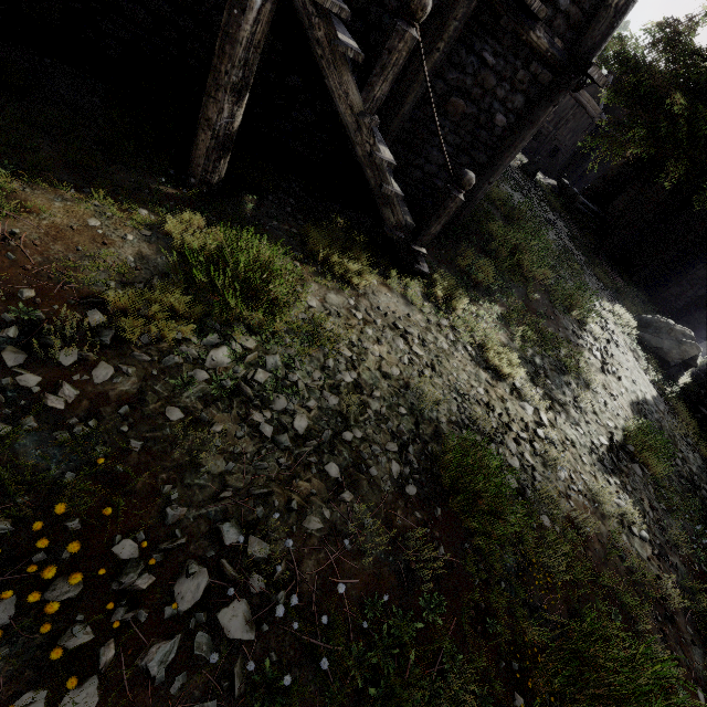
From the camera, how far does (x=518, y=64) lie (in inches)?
241

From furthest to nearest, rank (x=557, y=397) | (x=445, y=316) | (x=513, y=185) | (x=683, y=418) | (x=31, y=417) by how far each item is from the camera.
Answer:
(x=513, y=185) → (x=683, y=418) → (x=557, y=397) → (x=445, y=316) → (x=31, y=417)

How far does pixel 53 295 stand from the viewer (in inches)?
115

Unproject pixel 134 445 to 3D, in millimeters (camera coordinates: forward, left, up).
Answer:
(2555, 1585, -667)

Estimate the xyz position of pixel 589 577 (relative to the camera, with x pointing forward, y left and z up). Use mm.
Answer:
(4059, -2708, -2568)

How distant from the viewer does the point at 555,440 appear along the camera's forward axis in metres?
5.60

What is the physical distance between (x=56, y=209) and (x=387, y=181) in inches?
154

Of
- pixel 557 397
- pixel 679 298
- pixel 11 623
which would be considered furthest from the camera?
pixel 679 298

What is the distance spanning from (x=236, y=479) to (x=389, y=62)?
4749 mm

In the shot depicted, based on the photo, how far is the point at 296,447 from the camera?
3.24 m

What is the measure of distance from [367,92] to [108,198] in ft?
10.6

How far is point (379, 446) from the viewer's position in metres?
3.76

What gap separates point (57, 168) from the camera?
3762 mm

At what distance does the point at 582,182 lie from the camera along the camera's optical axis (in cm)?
3578

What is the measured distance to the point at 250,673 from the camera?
2.16 metres

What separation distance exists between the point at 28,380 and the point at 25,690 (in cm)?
177

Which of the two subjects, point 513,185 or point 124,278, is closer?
point 124,278

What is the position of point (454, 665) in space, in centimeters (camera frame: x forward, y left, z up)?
(281, -80, -248)

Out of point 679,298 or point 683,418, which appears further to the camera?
point 679,298

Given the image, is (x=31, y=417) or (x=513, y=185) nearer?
(x=31, y=417)

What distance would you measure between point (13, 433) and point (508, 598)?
169 inches

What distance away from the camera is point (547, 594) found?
373 cm

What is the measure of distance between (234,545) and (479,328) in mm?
5366
